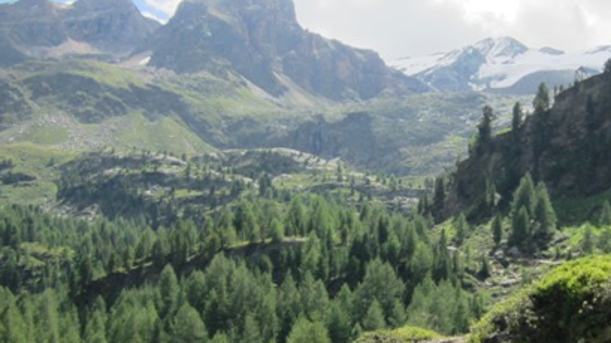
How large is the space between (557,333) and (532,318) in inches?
41.7

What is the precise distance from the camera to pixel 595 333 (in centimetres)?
1784

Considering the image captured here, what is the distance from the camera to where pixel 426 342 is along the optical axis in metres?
24.8

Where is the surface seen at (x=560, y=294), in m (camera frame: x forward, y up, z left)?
(19.81, -3.87, -8.03)

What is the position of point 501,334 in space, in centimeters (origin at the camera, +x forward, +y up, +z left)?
(2132, -549, -655)

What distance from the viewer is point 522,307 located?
20.8 m

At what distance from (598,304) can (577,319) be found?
0.82 metres

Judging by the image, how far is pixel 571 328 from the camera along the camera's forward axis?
18.9m

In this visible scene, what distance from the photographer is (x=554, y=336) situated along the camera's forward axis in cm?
1943

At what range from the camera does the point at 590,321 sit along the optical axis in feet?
59.9

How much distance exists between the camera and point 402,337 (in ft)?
84.0

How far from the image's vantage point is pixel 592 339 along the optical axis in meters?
17.7

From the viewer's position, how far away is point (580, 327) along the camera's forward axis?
1841 cm

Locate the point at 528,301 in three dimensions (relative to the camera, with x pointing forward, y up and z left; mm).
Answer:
(20732, -4272, -7268)
